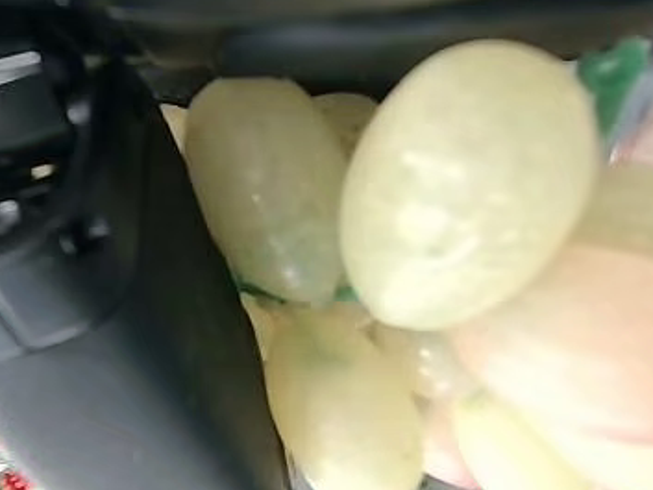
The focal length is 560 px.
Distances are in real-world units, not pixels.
(1) From pixel <378, 276>, how far is pixel <167, 224>?
Solution: 2.7 centimetres
(2) How far away from the viewer does pixel <378, 276> sit?
Solution: 7.1 centimetres
(3) dist pixel <228, 117> to pixel <10, 385>?
Solution: 4.4 centimetres
(4) Range to pixel <10, 385>?
Solution: 5.6 centimetres
(5) Find the depth of pixel <228, 117>.
Solution: 7.6 centimetres
(6) Work out how far pixel <328, 241> is from the camera's viewpoint.
Solution: 8.0 centimetres
(7) Is pixel <407, 49> farther from the camera than pixel <393, 429>? Write 1 for yes and 0 for no.
Solution: 0
